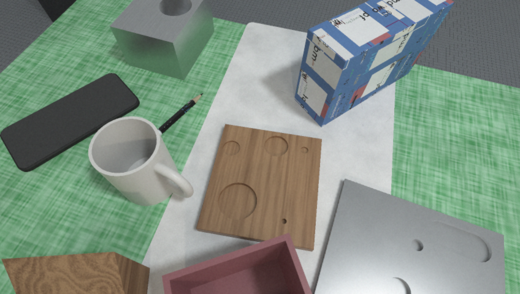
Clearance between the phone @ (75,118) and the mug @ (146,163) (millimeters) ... 71 mm
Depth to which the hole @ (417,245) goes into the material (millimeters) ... 6 mm
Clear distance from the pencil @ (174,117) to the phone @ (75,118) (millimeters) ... 51 mm
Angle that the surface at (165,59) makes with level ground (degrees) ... 90 degrees
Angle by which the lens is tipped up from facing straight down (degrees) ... 30 degrees
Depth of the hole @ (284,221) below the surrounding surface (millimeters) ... 6 mm
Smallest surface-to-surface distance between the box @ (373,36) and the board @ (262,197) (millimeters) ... 25 mm
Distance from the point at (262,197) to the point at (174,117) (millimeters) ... 161 mm
